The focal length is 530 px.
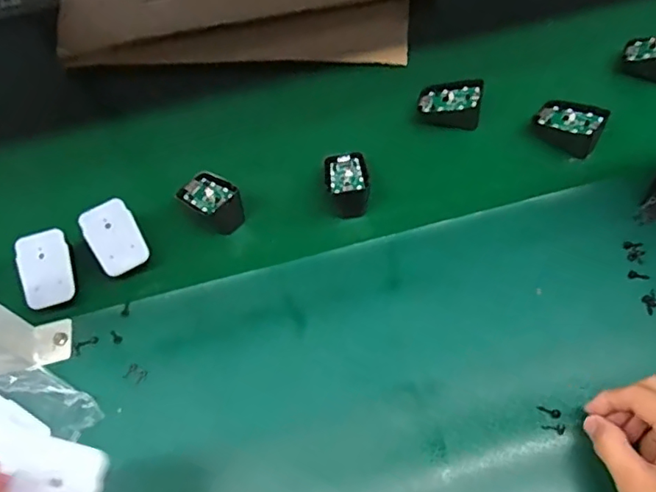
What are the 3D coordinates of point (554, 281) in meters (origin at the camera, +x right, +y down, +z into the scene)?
(0.202, 0.032, 0.458)

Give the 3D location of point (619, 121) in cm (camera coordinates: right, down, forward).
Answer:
(31.2, -13.2, 55.5)

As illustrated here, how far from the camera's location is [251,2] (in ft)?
2.37

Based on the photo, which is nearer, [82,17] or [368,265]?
[368,265]

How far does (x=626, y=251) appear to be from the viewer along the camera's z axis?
1.520ft

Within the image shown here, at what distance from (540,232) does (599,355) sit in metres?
0.12

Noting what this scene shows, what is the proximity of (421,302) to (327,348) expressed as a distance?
0.304 ft

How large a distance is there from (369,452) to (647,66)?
1.672 ft

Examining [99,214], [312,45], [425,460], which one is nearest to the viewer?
[425,460]

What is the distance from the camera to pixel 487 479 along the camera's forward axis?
37.6 centimetres

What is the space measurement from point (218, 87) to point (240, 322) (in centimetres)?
32.4

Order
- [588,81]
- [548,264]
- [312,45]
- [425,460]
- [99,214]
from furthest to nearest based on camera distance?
[312,45] > [588,81] > [99,214] > [548,264] > [425,460]

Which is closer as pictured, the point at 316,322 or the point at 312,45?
the point at 316,322

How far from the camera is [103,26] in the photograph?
70.9 cm

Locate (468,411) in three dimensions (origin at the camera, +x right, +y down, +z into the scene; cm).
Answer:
(11.2, 13.2, 40.8)

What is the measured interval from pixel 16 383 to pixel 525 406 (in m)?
0.41

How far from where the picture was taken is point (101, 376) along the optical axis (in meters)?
0.46

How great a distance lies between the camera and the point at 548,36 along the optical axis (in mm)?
638

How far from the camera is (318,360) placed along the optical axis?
0.45 metres

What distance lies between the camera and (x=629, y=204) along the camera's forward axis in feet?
1.60

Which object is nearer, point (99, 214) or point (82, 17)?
point (99, 214)

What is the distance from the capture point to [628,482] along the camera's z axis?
310 mm

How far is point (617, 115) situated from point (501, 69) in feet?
0.46
